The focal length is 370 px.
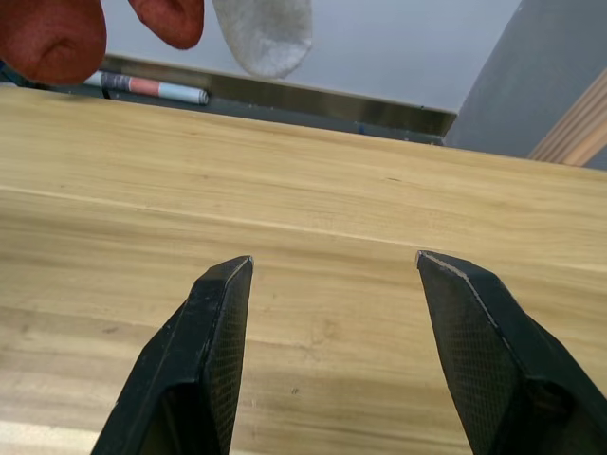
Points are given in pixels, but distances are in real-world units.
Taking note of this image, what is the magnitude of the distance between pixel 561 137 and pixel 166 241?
400 millimetres

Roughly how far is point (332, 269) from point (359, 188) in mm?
85

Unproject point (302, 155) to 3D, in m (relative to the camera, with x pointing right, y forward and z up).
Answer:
(0.000, 0.326, 0.064)

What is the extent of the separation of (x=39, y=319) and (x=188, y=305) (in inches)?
7.66

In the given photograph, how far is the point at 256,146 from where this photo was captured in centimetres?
32.5

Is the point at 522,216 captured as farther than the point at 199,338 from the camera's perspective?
Yes

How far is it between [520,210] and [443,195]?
6.5cm

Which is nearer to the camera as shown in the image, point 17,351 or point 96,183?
point 17,351

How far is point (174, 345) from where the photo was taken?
6.3cm

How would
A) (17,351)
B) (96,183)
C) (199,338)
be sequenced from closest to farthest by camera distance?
(199,338) → (17,351) → (96,183)

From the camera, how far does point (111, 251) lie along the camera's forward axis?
0.251m

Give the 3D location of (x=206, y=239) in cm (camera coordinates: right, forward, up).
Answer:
(-6.9, 26.8, -0.8)

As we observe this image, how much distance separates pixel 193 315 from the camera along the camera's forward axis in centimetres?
6.9

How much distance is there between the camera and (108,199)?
0.277 m

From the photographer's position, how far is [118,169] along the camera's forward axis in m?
0.295

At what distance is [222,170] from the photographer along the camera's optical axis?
1.008ft

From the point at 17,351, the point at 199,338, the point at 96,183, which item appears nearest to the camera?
the point at 199,338

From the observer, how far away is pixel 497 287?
0.073 metres

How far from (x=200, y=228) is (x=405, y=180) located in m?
0.177

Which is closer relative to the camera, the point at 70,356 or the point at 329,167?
the point at 70,356

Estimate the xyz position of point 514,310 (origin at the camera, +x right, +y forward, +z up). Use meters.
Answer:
(0.039, 0.068, -0.015)

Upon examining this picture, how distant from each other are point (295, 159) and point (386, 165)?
8.2cm

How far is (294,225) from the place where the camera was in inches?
11.21
